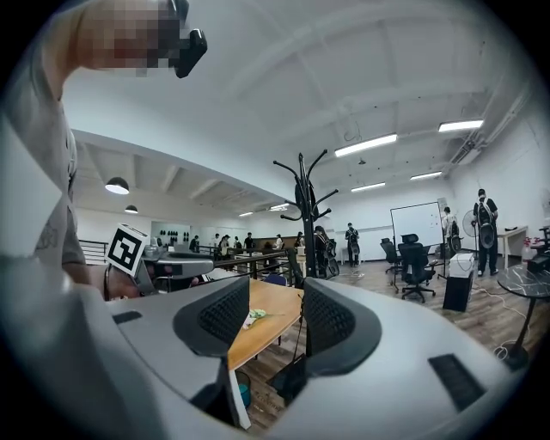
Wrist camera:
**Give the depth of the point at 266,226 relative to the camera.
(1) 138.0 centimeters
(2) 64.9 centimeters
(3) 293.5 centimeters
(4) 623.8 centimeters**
(4) 623.8 centimeters

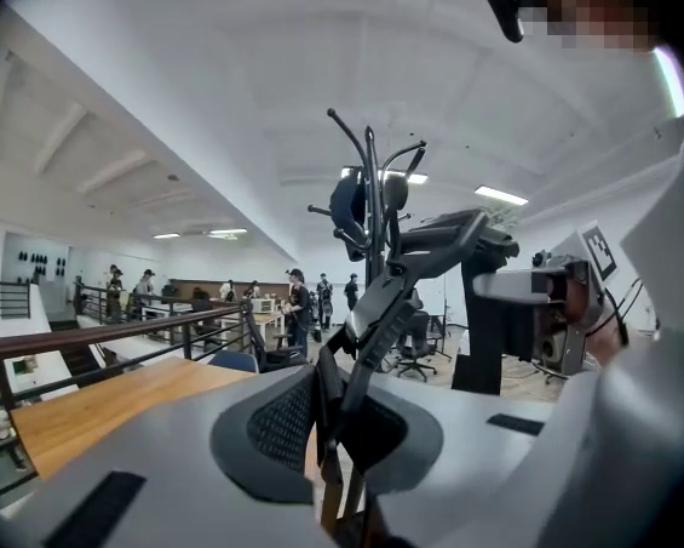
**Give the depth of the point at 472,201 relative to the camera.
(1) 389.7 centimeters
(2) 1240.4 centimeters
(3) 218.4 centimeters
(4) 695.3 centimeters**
(1) 389.7 centimeters

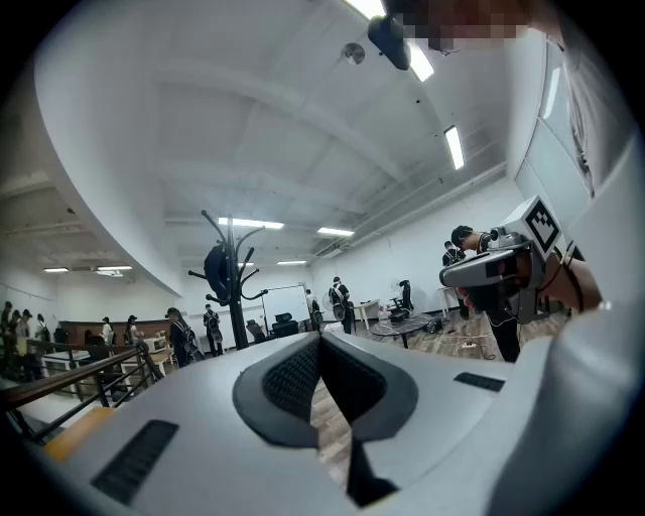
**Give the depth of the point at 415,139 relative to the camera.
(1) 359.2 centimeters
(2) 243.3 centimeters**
(2) 243.3 centimeters

